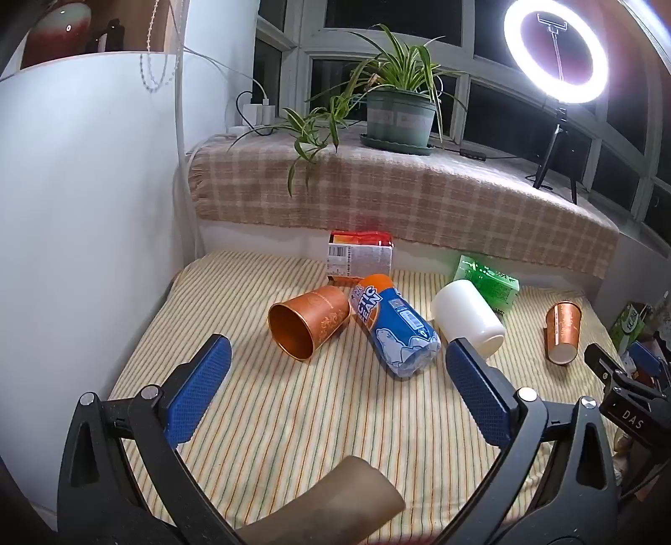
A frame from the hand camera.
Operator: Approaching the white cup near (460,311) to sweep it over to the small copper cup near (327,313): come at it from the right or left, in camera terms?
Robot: right
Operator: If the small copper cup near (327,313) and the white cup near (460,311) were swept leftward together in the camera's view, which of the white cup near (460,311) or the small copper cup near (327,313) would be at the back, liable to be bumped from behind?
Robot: the white cup
